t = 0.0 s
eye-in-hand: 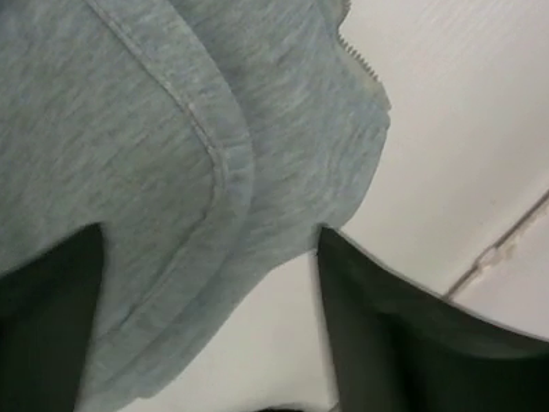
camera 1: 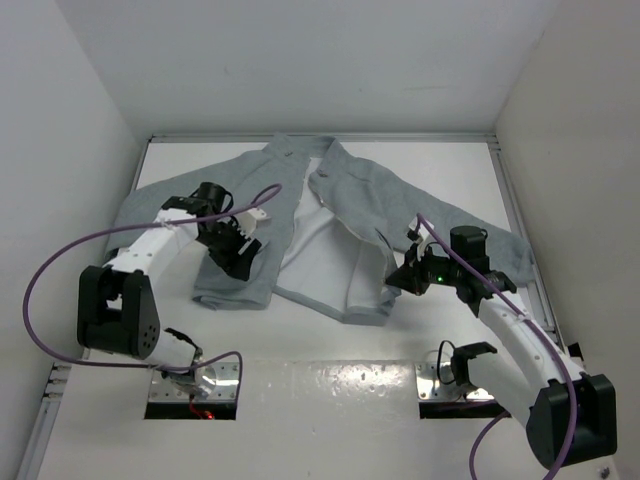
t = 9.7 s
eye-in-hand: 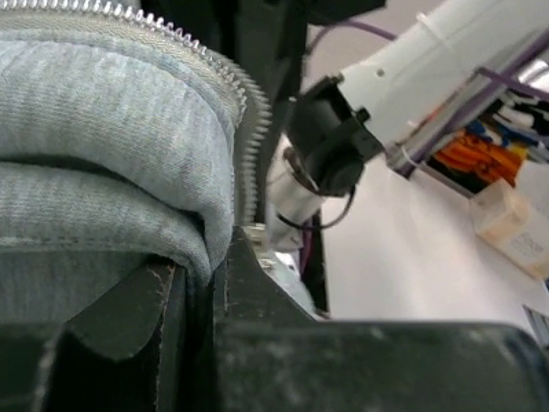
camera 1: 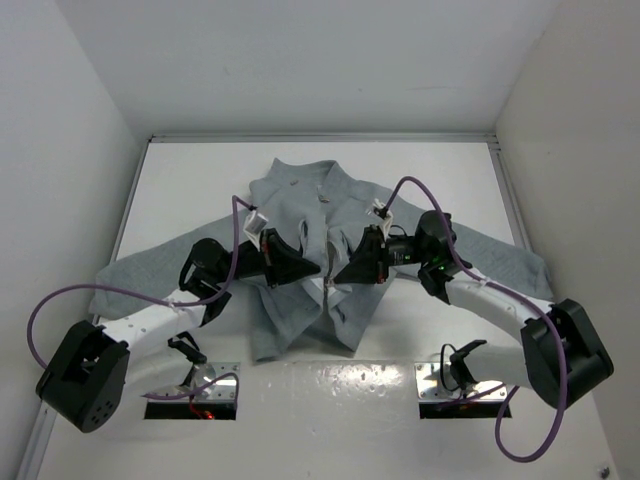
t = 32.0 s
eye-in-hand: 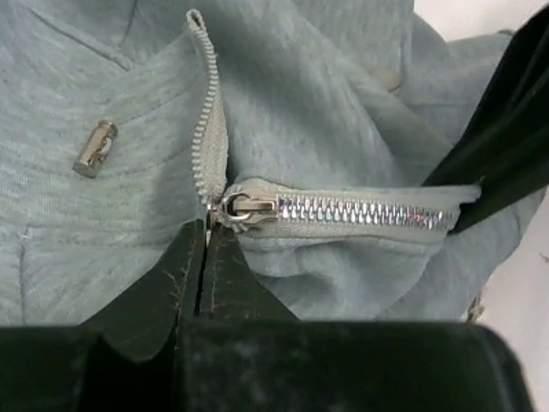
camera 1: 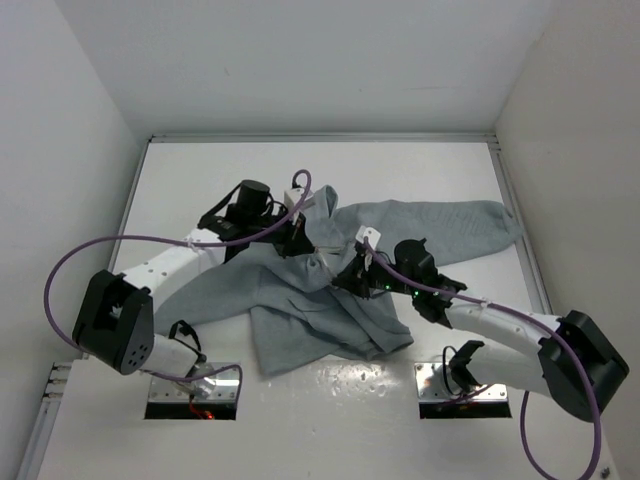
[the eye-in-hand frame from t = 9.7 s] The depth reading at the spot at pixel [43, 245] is 10.9 centimeters.
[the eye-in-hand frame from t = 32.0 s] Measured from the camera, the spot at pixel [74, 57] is 23.1 centimeters away.
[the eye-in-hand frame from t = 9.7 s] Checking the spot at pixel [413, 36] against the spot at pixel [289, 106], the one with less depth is the spot at pixel [289, 106].
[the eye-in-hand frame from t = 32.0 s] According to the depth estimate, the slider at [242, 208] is 15.8 centimeters from the camera.
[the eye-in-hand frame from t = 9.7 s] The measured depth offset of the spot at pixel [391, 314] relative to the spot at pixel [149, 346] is 54.7 centimeters.
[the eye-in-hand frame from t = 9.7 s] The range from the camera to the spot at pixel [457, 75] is 45.8 centimeters.
